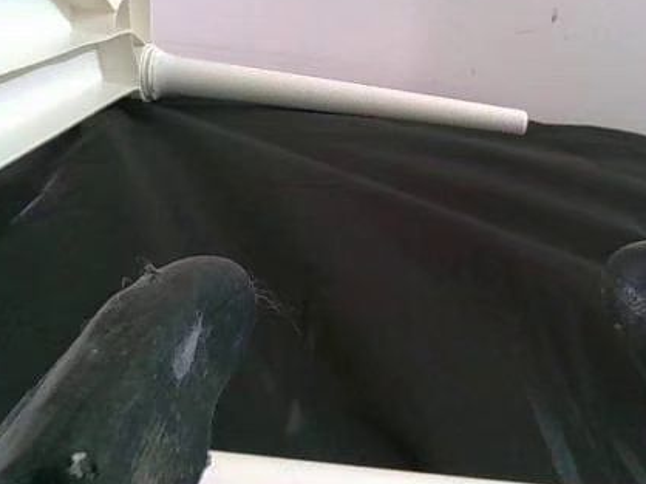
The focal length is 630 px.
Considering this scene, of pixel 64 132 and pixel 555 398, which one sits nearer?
pixel 555 398

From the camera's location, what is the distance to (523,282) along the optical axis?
1.076ft

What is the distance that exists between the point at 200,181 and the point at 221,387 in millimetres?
327

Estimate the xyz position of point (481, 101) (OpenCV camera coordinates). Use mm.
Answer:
(168, -149, 640)

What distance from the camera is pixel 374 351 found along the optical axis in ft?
0.89

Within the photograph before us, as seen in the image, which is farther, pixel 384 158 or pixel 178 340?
pixel 384 158

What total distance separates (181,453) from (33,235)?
11.42 inches

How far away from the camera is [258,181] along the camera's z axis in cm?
41.1

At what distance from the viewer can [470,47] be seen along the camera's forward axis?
0.62 meters

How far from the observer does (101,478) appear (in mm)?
61

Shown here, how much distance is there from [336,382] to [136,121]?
1.030 ft

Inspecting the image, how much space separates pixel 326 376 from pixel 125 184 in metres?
0.20

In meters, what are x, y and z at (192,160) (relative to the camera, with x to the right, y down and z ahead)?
(-0.087, -0.056, 0.429)

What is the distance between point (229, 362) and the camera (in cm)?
9.0

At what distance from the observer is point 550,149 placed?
0.54 metres

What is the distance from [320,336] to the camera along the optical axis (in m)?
0.28

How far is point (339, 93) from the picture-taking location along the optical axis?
0.56 metres

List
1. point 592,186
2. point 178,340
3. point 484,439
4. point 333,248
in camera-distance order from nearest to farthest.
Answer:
point 178,340 → point 484,439 → point 333,248 → point 592,186

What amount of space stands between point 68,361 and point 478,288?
0.27 m

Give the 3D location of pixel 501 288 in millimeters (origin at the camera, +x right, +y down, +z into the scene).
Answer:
(94, 24, 321)

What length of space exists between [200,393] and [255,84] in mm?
504

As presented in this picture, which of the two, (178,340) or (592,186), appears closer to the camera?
(178,340)

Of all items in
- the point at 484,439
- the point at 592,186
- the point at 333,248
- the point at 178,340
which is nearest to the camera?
the point at 178,340
